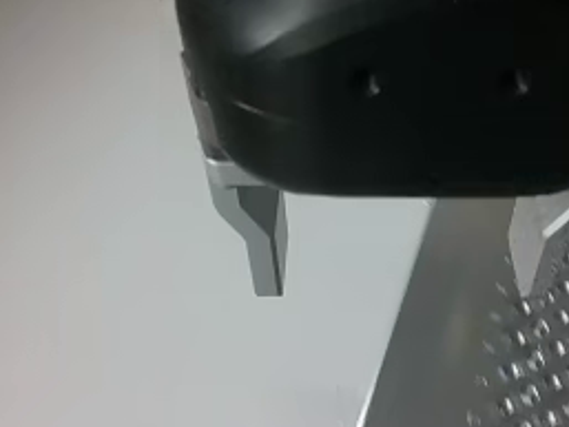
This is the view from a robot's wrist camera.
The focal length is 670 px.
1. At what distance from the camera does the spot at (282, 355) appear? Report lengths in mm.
342
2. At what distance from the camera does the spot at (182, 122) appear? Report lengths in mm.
484
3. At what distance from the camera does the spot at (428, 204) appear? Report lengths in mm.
403
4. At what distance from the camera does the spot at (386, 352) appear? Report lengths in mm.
332
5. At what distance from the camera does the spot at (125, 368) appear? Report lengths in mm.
349
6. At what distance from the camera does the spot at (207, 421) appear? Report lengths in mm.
323
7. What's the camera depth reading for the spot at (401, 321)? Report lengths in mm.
343
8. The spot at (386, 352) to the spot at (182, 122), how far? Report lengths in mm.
236
